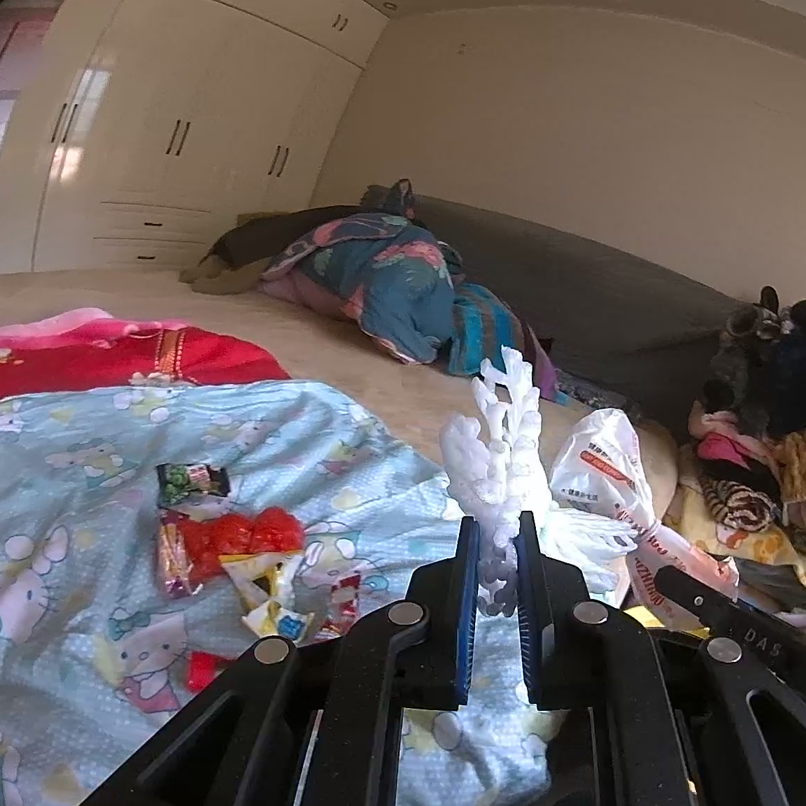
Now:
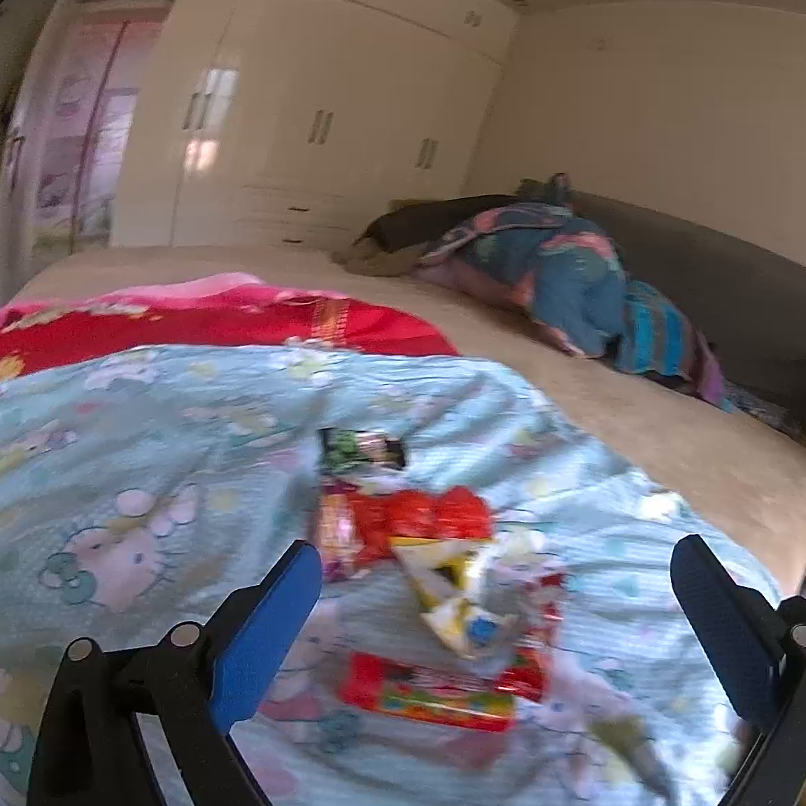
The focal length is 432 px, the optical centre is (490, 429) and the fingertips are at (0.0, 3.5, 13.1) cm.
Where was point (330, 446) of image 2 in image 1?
[166, 480]
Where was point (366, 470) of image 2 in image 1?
[196, 499]
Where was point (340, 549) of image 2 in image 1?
[178, 570]
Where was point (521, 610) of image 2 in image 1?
[324, 609]
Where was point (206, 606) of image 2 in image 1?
[83, 626]
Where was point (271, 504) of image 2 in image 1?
[122, 538]
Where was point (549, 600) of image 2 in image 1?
[348, 599]
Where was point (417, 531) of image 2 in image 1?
[238, 549]
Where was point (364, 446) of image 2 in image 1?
[192, 478]
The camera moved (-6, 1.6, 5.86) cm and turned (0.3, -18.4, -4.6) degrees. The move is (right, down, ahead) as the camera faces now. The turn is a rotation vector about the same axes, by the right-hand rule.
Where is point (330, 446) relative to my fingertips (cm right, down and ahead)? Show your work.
Same point in image 1: (166, 480)
Lens distortion: too large to triangulate
Depth by eye: about 35.9 cm
Right of the camera: about -14.0 cm
Down from the camera: about 1.5 cm
From the fingertips = (right, down, depth) - fingertips = (-14.0, 1.5, 35.9) - (0.0, 3.5, 13.1) = (-14.0, -2.0, 22.8) cm
If I closed now, would that point be between the fingertips? no
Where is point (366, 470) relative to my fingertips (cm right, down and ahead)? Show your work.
Same point in image 1: (196, 499)
Lens distortion: too large to triangulate
Depth by eye: about 35.5 cm
Right of the camera: about -10.5 cm
Down from the camera: about 3.5 cm
From the fingertips = (right, down, depth) - fingertips = (-10.5, 3.5, 35.5) - (0.0, 3.5, 13.1) = (-10.5, 0.0, 22.4) cm
If I closed now, would that point be between the fingertips? no
